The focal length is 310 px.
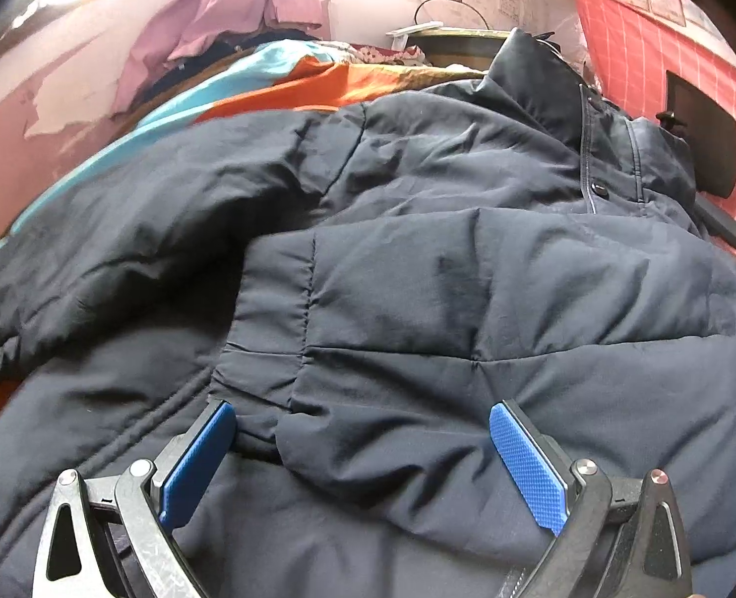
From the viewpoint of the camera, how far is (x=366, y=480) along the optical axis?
3.41 inches

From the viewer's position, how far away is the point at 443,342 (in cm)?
11.3

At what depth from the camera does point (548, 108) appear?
17.4 centimetres

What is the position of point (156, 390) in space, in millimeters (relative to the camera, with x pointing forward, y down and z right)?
(98, 36, -86)

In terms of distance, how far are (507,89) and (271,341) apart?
0.822 feet

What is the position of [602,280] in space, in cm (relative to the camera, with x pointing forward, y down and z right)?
(10.5, -1.0, 10.3)

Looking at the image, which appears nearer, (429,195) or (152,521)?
(152,521)

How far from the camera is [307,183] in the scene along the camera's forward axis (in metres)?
0.176

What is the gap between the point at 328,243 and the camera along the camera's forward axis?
0.470ft

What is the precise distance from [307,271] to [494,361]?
0.290 ft

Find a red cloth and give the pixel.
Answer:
[630, 45]

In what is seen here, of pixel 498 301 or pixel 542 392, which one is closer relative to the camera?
pixel 542 392

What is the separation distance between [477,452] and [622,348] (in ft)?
0.237

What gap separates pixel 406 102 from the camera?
225mm

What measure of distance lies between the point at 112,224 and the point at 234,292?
8.2 centimetres

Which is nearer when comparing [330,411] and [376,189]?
[330,411]

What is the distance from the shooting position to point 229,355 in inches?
4.56

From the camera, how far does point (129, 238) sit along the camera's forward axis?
0.361 feet

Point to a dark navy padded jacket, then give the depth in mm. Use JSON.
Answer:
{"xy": [516, 179], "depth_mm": 162}

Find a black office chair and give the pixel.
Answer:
(704, 135)
